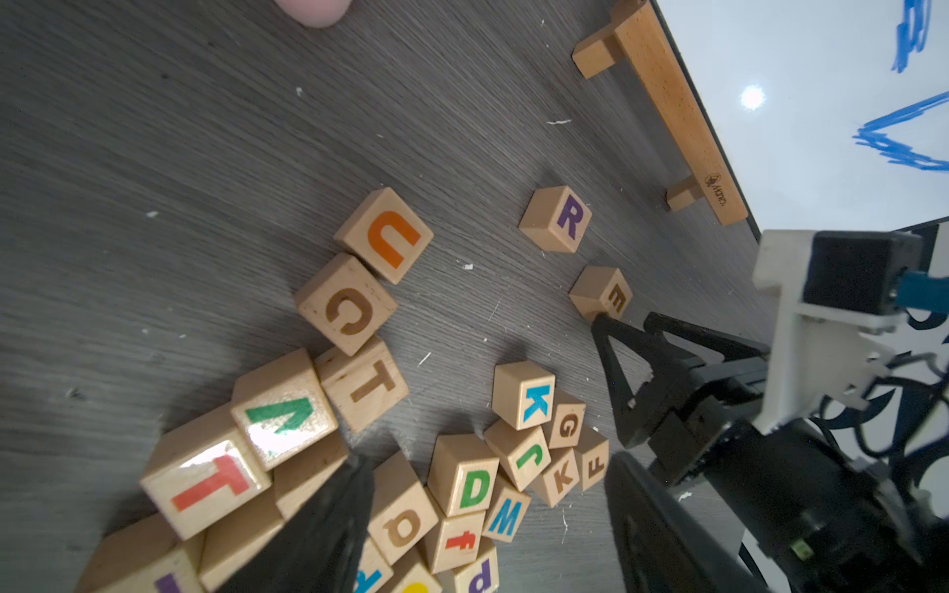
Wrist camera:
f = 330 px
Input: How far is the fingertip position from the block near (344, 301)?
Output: Distance from the claw tips to the block near (344, 301) is estimated at 3.3 in.
